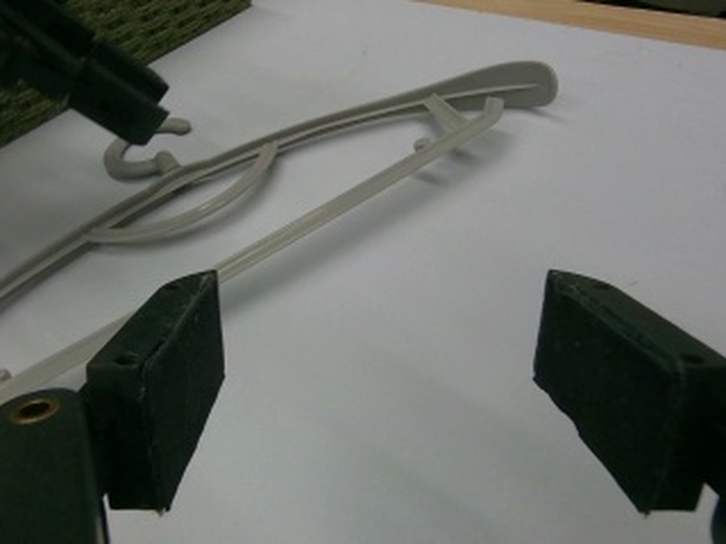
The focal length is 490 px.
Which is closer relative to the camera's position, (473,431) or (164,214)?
(473,431)

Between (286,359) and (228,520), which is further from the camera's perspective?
(286,359)

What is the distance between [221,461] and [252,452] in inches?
0.48

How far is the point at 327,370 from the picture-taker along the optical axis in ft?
0.658

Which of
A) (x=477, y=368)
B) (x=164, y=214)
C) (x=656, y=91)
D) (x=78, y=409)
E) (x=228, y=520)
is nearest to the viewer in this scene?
(x=78, y=409)

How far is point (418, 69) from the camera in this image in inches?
13.95

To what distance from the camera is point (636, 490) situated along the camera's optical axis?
0.079 metres

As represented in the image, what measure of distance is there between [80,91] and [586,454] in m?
0.254

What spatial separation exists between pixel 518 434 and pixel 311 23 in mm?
385

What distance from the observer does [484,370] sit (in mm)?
195

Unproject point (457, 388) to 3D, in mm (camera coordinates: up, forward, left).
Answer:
(-45, 190, -36)

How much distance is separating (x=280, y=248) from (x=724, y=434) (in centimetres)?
20.1

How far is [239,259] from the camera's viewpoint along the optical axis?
9.51 inches

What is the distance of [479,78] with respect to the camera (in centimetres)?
31.2

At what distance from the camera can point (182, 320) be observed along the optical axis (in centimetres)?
7.9

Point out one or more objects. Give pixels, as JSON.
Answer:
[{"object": "hanger", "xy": [504, 78]}]

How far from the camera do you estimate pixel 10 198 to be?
0.992ft

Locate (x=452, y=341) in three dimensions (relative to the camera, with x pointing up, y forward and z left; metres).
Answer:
(-0.028, 0.205, -0.036)
